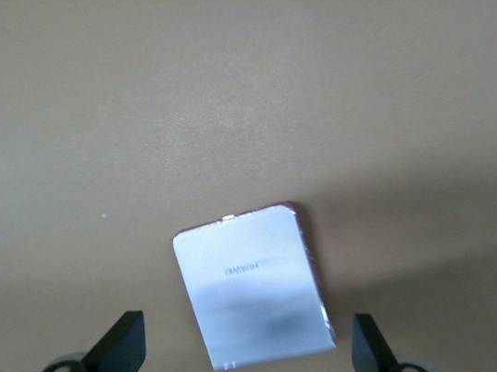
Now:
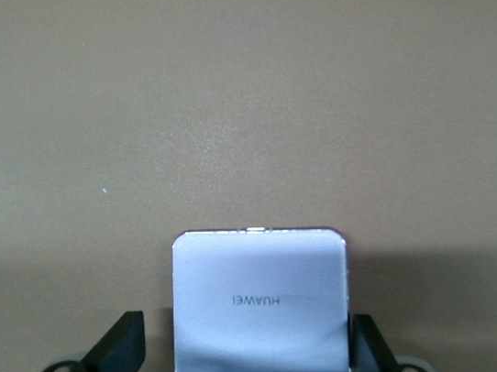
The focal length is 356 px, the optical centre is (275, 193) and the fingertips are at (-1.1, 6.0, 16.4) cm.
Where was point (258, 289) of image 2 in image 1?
[240, 260]
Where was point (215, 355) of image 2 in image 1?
[226, 320]
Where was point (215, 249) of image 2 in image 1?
[202, 240]
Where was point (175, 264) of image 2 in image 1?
[178, 258]
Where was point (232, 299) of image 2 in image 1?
[224, 271]
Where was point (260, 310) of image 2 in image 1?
[246, 275]
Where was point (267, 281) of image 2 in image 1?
[245, 253]
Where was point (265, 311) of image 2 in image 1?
[250, 275]
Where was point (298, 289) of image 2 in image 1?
[268, 254]
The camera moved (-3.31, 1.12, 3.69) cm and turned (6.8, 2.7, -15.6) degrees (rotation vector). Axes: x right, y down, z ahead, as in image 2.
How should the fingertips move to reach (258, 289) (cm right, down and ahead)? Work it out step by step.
In image 1: (240, 260)
Lens distortion: small
With the camera's turn undone = (240, 260) rotated by (-6.8, -2.7, 15.6) degrees = (199, 290)
Disparity in x = 199 - 258 = -59 px
Pixels from centre = 199 - 275 = -76 px
Depth = (focal length · move right - pixels from centre · move ahead) / disparity = (356 · (-3.31) - (-76) · 3.69) / (-59) = (-1178.36 - (-280.44)) / (-59) = -897.92 / (-59) = 15.2 cm
Right of the camera = (x - centre x) · depth / focal length = (258 - 275) · 15.2 / 356 = -0.7 cm
Down from the camera = (y - centre y) · depth / focal length = (289 - 193) · 15.2 / 356 = 4.1 cm
Offset = (right, down, depth) - fingertips = (-0.7, 4.1, 15.2) - (-1.1, 6.0, 16.4) = (0.4, -1.9, -1.2) cm
Between the fingers? no
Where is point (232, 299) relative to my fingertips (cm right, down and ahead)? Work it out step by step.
In image 1: (224, 271)
Lens distortion: small
With the camera's turn undone = (224, 271) rotated by (-6.8, -2.7, 15.6) degrees = (179, 297)
Disparity in x = 179 - 232 = -53 px
Pixels from centre = 179 - 275 = -96 px
Depth = (focal length · move right - pixels from centre · move ahead) / disparity = (356 · (-3.31) - (-96) · 3.69) / (-53) = (-1178.36 - (-354.24)) / (-53) = -824.12 / (-53) = 15.5 cm
Right of the camera = (x - centre x) · depth / focal length = (232 - 275) · 15.5 / 356 = -1.9 cm
Down from the camera = (y - centre y) · depth / focal length = (299 - 193) · 15.5 / 356 = 4.6 cm
Offset = (right, down, depth) - fingertips = (-1.9, 4.6, 15.5) - (-1.1, 6.0, 16.4) = (-0.8, -1.4, -0.9) cm
Between the fingers? maybe
